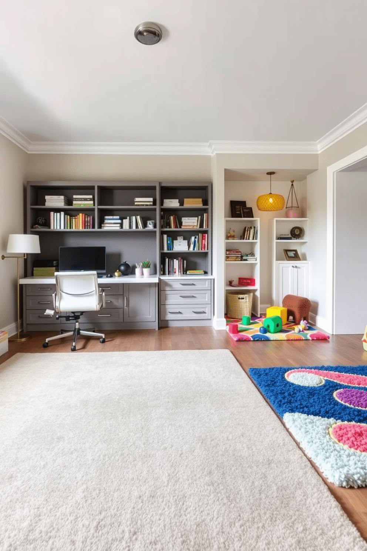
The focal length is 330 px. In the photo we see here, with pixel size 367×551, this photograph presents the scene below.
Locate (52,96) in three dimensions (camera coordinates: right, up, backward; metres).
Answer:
(-1.32, 1.80, -3.27)

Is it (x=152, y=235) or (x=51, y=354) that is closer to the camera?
(x=51, y=354)

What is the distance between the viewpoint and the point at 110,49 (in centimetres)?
249

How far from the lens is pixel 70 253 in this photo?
4641 mm

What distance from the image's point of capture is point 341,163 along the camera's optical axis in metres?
4.05

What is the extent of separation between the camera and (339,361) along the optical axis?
3.15 m

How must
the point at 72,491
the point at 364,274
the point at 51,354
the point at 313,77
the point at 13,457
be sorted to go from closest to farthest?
the point at 72,491 → the point at 13,457 → the point at 313,77 → the point at 51,354 → the point at 364,274

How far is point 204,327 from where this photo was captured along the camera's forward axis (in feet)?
15.3

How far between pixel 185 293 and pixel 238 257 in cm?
124

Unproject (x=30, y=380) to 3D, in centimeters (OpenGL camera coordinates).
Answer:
(-128, -87, -272)

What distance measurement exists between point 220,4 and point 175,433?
2634 millimetres

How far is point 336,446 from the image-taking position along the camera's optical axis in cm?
170

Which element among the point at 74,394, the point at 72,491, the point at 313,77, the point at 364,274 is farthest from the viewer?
the point at 364,274

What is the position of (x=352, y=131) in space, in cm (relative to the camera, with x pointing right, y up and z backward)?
(200, 170, -385)

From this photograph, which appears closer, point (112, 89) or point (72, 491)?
point (72, 491)

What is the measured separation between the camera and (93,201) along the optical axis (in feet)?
15.8

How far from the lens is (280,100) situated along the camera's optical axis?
10.9 feet

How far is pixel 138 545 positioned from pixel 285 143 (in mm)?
4731

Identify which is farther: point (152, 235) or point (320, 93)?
point (152, 235)

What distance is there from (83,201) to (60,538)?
4.21 m

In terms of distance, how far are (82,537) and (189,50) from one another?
3025 mm

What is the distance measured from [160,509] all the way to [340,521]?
2.29 ft

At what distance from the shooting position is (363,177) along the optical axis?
13.8ft
